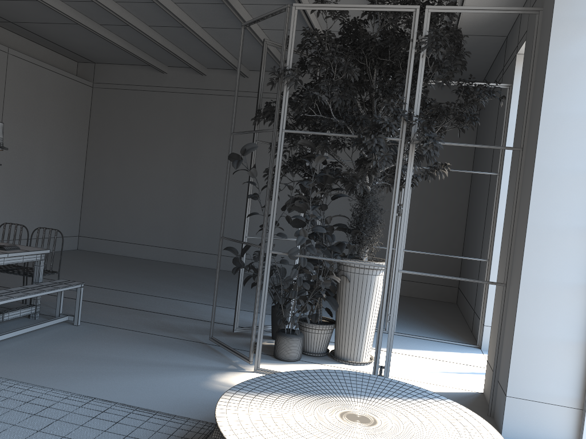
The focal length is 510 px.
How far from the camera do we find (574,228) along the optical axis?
3.75m

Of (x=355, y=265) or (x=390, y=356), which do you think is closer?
(x=390, y=356)

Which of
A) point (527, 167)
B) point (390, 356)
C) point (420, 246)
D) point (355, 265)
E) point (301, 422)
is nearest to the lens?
point (301, 422)

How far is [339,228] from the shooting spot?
556 centimetres

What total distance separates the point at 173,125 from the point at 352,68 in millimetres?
6936

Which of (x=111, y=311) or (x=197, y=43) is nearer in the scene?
(x=111, y=311)

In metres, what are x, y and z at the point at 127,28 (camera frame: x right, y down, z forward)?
(-2.87, -3.33, 8.83)

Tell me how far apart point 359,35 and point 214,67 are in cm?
578

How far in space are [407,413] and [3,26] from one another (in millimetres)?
10098

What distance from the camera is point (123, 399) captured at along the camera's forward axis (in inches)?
150

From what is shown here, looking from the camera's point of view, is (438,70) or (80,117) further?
(80,117)

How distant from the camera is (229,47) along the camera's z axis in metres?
9.29

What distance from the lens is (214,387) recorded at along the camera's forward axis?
4245 mm

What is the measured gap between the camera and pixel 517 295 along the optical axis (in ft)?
12.7

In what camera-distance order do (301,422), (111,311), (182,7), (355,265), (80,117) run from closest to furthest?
(301,422)
(355,265)
(111,311)
(182,7)
(80,117)

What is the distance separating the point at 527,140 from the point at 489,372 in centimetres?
211

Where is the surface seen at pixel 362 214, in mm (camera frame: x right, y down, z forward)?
(736, -51, 5372)

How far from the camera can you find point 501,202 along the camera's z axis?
6413 mm

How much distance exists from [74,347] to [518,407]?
13.0ft

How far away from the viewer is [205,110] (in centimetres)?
1106

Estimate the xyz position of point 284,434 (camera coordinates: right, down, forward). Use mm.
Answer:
(-44, 1145, 2705)

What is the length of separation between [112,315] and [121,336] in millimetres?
941

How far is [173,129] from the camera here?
36.9 feet
